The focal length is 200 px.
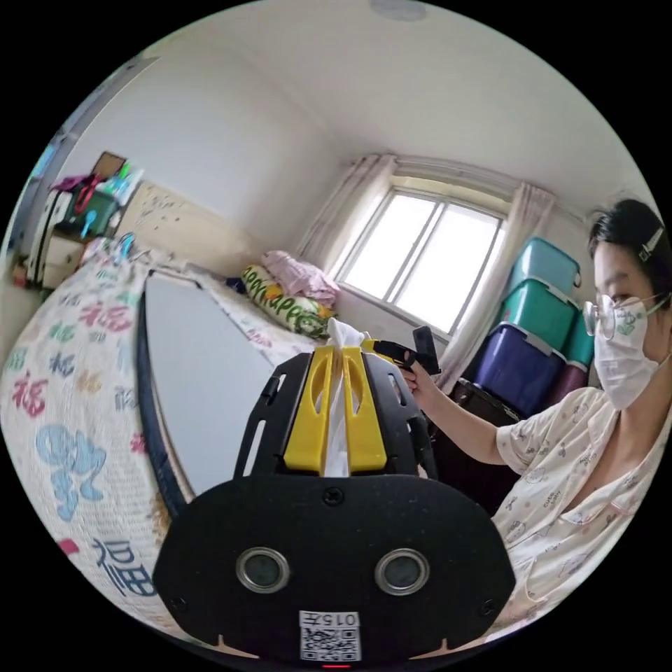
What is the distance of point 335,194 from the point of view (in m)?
3.284

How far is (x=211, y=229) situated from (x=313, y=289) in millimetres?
2066

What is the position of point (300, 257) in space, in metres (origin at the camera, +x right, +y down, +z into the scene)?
(-0.657, -1.506, 3.238)

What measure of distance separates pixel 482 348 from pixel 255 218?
13.099ft

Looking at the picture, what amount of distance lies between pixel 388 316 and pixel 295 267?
147.3 cm

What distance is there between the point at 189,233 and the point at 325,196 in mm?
2734

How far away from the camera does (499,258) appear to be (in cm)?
172.4

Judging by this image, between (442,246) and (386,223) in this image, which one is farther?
(386,223)

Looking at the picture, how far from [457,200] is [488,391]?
10.333ft

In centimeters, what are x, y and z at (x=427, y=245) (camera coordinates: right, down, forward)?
(144.8, -159.7, 278.4)

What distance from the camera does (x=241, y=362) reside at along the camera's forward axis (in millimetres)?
1087

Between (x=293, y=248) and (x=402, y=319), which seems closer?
(x=402, y=319)

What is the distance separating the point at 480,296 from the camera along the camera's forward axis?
72.88 inches

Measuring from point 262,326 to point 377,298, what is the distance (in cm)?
191.0

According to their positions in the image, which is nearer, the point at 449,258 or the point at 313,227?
the point at 449,258

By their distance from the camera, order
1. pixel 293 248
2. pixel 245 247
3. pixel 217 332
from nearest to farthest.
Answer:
1. pixel 217 332
2. pixel 245 247
3. pixel 293 248

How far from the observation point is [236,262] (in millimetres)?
3109

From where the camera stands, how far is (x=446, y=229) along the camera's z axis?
260.4 cm

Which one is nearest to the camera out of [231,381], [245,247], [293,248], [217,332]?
[231,381]

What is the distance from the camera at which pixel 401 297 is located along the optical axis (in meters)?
3.013

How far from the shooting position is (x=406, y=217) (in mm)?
3040

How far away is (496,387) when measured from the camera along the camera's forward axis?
4.011 ft

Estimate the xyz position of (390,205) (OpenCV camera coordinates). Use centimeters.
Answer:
(102.2, -271.1, 323.6)
